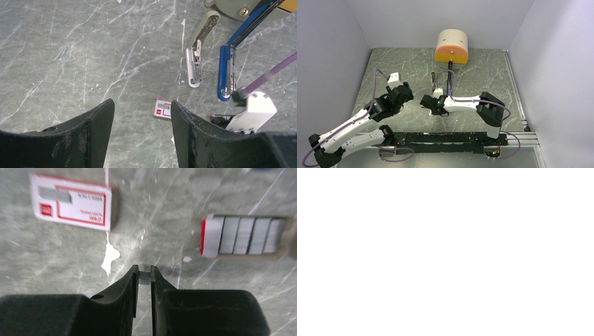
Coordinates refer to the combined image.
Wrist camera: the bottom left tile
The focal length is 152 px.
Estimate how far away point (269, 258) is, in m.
0.146
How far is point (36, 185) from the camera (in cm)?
12.5
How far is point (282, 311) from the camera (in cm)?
17.6
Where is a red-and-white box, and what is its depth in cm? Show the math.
Position in the image: (71, 203)
Opposite edges: (68, 223), (75, 180)
Apparent span = sqrt((75 - 68)^2 + (223 - 180)^2) = 44 px
Physical span: about 3.8 cm
Depth = focal length * physical span / apparent span = 152 * 3.8 / 44 = 13.1 cm
